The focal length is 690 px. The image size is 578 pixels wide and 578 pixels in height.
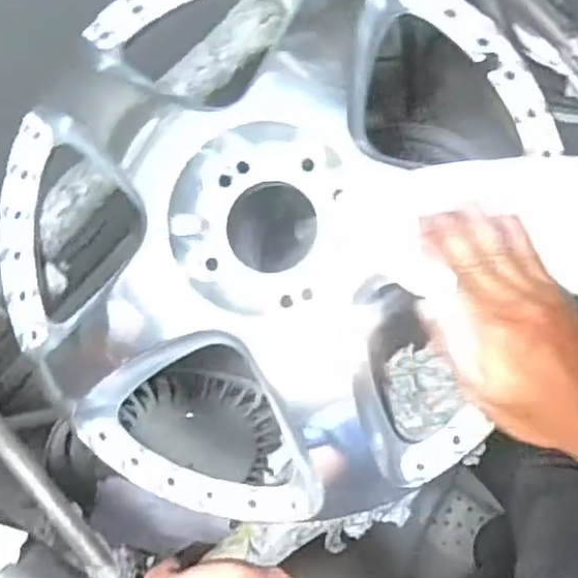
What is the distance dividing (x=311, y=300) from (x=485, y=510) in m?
0.73

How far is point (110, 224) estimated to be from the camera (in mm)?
597

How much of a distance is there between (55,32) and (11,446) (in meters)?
0.44

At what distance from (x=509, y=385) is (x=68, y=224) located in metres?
0.38

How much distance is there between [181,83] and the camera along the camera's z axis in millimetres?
574

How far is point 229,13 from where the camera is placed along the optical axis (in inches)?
22.20

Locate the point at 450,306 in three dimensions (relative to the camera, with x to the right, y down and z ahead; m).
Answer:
(0.101, 0.011, 0.429)

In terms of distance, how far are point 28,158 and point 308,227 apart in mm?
233

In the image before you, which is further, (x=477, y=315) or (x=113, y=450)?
(x=113, y=450)

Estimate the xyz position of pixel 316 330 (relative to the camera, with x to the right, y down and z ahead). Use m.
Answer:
(0.022, 0.033, 0.546)

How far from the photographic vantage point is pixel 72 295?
1.928ft

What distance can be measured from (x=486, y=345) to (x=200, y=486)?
9.89 inches

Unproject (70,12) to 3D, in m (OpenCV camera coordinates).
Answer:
(-0.233, -0.295, 0.763)

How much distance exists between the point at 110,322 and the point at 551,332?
0.37 metres

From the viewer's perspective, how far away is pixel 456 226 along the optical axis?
0.46 meters

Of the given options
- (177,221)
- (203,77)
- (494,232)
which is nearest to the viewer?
(494,232)

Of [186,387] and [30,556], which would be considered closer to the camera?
[30,556]

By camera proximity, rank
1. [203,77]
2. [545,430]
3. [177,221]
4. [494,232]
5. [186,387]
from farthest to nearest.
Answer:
1. [186,387]
2. [203,77]
3. [177,221]
4. [494,232]
5. [545,430]

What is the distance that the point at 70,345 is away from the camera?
1.958ft

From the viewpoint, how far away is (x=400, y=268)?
0.46 m

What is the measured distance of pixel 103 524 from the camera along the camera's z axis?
3.424 ft

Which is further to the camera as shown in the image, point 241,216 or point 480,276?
point 241,216

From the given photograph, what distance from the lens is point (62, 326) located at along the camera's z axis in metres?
0.55
